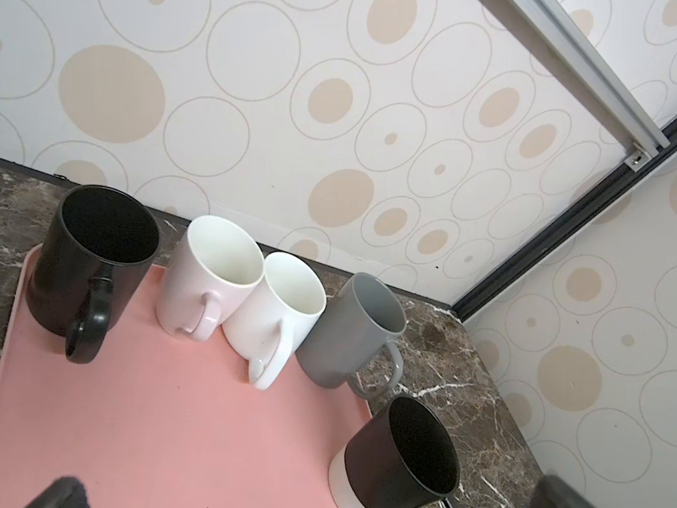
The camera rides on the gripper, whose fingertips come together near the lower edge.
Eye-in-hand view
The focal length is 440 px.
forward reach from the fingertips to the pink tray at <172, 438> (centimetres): 20.6
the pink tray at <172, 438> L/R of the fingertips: left
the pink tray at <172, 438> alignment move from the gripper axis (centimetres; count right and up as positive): [-10.9, -21.1]
